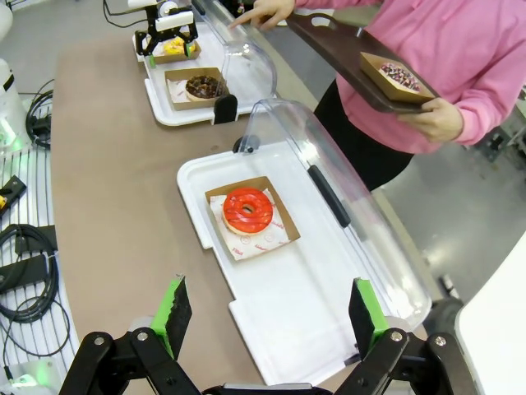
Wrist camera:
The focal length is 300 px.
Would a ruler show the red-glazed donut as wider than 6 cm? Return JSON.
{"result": true}

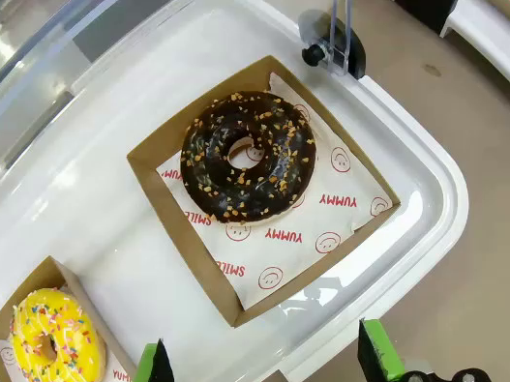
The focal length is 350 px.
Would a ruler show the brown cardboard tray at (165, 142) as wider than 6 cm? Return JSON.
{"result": true}

